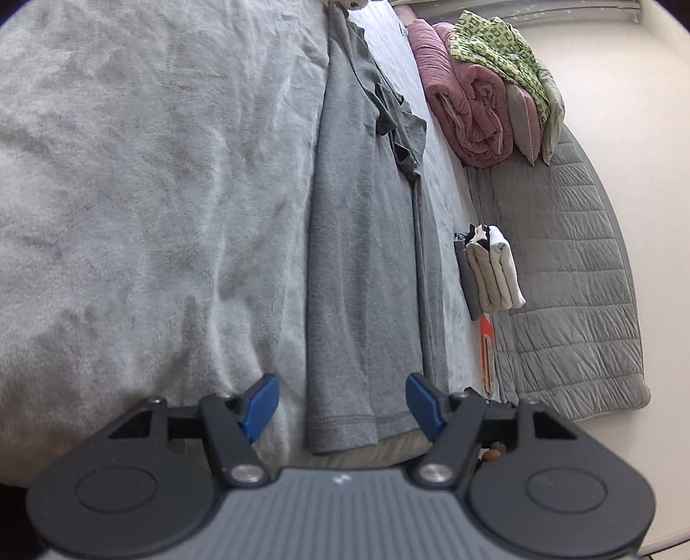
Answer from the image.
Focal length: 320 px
Q: Could you estimate how far the spot at pixel column 522, row 61 is from the camera?
1. 0.873 metres
2. 0.385 metres
3. 0.580 metres
A: 1
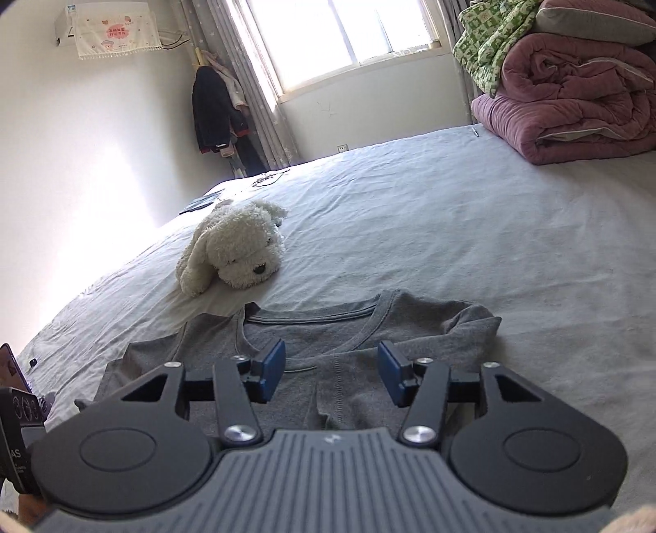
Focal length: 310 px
Q: Could you estimate how far the spot at pixel column 481, row 192 is from the camera?
1. 0.840 metres
2. 0.491 metres
A: 2
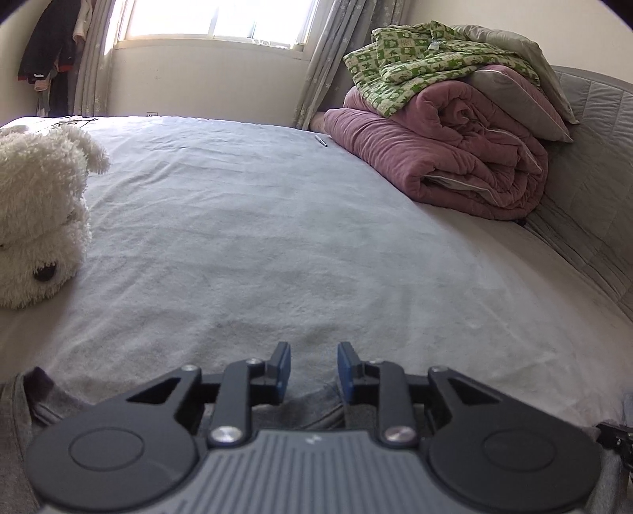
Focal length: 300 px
Q: Could you estimate how far the spot at pixel column 457, row 233 is from the camera?
1. 0.994 metres
2. 0.474 metres
A: 2
